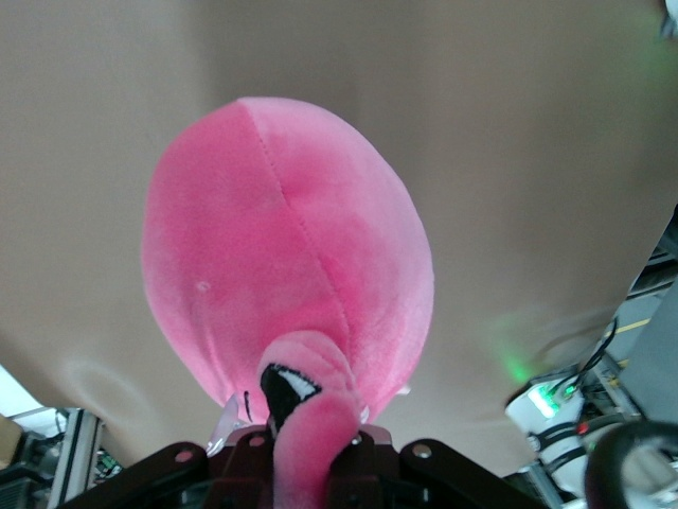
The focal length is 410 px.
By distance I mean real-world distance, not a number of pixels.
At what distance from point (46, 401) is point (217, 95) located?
58.0cm

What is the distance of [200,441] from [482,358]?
653 mm

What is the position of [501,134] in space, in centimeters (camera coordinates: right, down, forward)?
(22.6, -17.3, 57.7)

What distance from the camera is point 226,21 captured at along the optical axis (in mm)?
399

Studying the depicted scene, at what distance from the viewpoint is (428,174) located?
0.586m

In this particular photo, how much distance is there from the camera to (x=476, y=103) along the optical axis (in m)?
0.535

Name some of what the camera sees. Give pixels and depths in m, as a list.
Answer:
- toy (286,255): 0.160 m

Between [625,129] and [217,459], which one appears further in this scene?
[625,129]

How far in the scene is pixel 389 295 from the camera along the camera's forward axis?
161mm

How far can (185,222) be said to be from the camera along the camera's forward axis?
0.170 meters

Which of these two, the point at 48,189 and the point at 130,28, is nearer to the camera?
the point at 130,28

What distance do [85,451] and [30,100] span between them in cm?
57.4

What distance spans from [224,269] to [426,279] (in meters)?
0.085

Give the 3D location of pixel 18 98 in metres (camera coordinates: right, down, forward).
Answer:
(-0.311, -0.152, 0.391)

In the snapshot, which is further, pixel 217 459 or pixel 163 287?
pixel 163 287

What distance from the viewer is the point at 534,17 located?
0.484 meters

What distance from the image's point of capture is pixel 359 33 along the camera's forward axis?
0.440m

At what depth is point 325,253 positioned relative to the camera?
0.520ft
